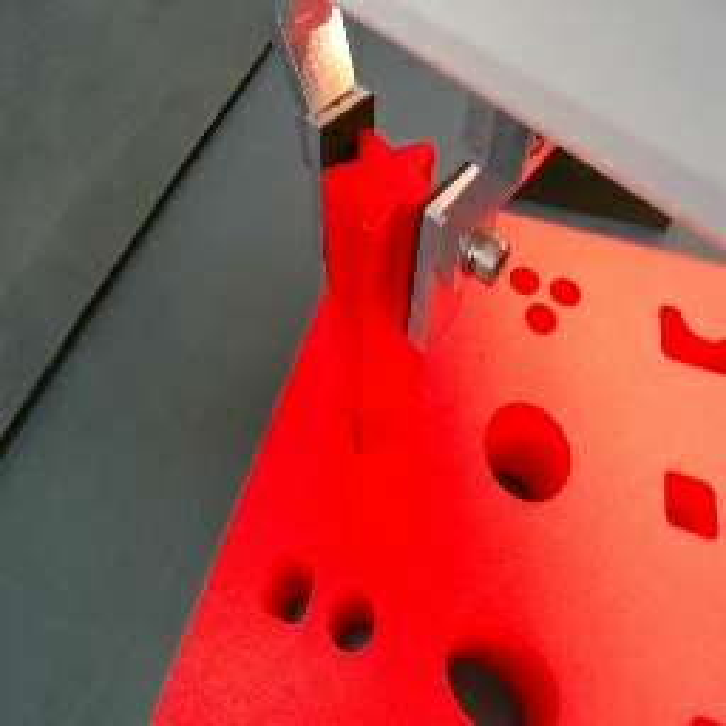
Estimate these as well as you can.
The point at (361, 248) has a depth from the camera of 12.2 centimeters.
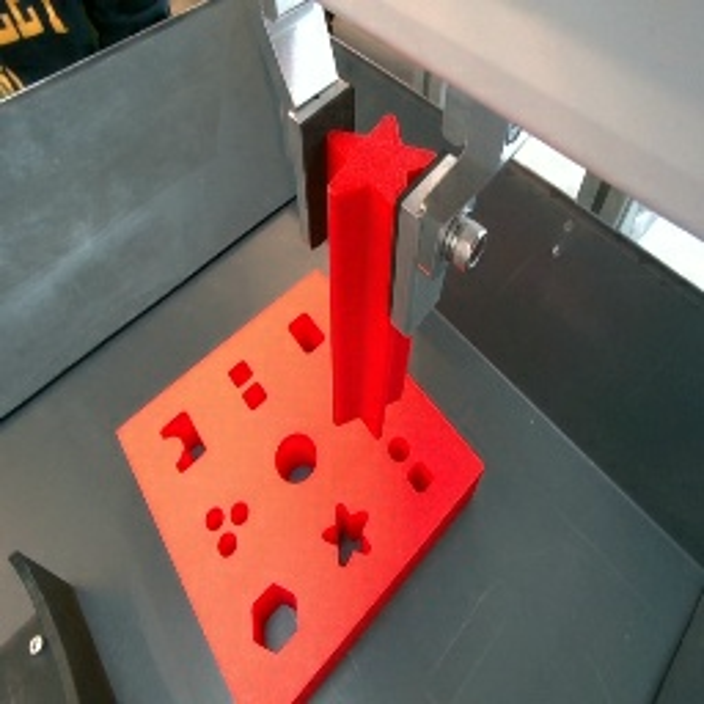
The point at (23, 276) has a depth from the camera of 43.7 centimeters.
